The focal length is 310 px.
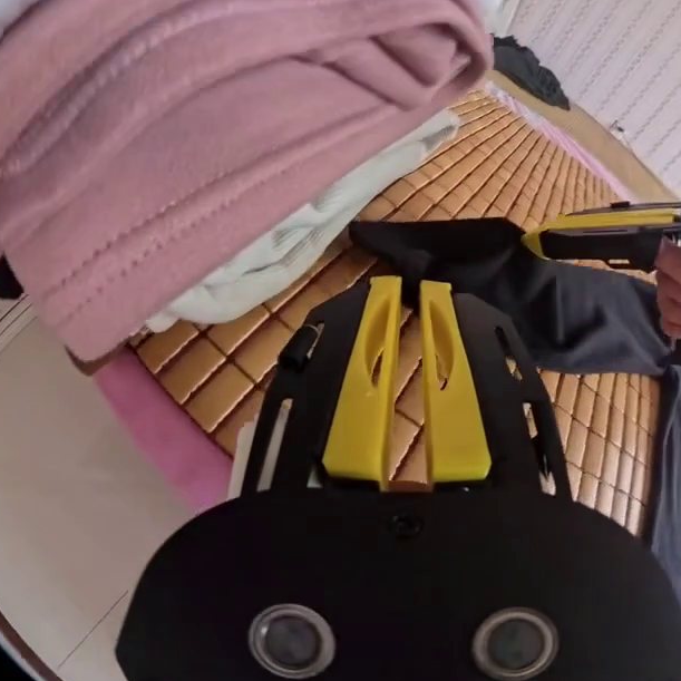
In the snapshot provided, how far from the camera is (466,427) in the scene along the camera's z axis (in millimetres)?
69

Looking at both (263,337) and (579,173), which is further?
(579,173)

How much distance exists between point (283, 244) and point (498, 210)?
30.3cm

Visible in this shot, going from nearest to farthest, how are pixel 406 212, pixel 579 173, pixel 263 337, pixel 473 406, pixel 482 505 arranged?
pixel 482 505, pixel 473 406, pixel 263 337, pixel 406 212, pixel 579 173

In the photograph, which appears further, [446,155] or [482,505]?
[446,155]

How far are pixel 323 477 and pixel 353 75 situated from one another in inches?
5.80

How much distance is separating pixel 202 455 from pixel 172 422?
2.5 cm

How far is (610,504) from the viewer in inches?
7.57

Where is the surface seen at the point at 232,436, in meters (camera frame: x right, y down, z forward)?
(-0.063, 0.056, 0.179)

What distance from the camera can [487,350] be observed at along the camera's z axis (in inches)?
3.30

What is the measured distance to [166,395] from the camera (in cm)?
18.0

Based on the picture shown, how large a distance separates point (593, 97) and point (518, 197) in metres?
1.512

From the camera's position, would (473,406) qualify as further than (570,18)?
No

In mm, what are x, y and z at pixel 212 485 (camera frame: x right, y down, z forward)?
(-75, 83, 169)

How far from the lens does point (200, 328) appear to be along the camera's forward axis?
19.9cm

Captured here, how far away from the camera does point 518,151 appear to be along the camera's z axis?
17.24 inches

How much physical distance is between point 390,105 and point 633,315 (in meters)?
0.415

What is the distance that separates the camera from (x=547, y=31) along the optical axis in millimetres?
813

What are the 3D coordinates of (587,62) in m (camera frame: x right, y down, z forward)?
(1.160, -1.348, 0.800)

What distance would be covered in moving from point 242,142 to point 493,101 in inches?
30.37

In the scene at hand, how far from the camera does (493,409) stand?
7.1 cm

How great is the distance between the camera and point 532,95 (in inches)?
28.43

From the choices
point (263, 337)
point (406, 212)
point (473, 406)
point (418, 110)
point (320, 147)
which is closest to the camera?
point (473, 406)
